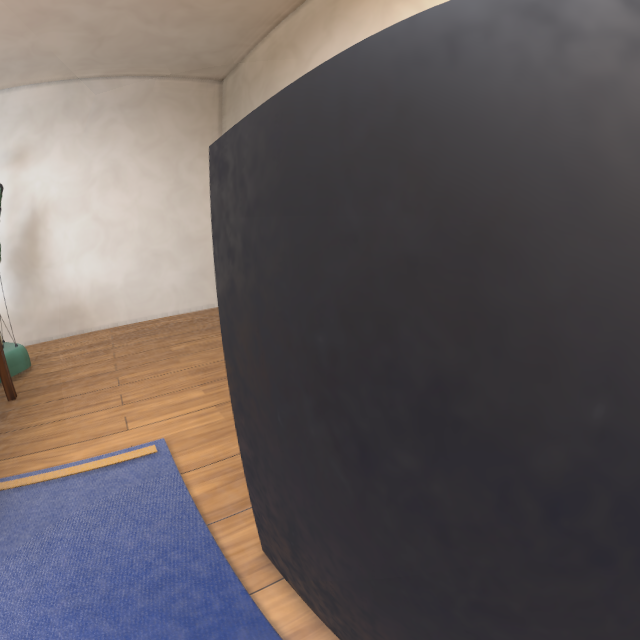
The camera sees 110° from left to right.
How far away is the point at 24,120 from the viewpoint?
1.915 meters

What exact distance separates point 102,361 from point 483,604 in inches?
101.49

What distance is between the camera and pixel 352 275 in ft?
0.876

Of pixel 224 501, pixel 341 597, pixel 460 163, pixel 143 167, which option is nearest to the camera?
pixel 460 163

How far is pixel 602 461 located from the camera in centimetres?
12.3

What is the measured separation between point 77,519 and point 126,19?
10.378 ft

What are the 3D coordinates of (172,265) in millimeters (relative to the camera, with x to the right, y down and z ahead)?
(-1569, -580, 3272)

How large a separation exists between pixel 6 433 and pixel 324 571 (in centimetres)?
174.0

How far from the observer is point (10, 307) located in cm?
226.7

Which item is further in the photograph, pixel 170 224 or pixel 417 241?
pixel 170 224

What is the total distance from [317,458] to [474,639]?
0.285 meters

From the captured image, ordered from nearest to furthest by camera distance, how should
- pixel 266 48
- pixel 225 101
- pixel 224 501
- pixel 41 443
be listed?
pixel 224 501 < pixel 41 443 < pixel 266 48 < pixel 225 101

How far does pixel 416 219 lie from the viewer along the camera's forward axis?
20.5 centimetres

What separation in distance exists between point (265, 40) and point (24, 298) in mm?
3342

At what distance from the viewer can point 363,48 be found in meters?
0.198

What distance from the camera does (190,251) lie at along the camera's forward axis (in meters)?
3.360

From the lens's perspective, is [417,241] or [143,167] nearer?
[417,241]

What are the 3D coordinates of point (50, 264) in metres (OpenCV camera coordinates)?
(-2.633, -0.542, 2.474)

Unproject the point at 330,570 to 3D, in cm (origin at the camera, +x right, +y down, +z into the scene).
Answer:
(1.7, 39.5, 42.1)

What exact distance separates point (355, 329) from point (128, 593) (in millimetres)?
871

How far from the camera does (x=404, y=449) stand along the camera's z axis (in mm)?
252

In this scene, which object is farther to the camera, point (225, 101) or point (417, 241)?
point (225, 101)

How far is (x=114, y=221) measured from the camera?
2798 millimetres
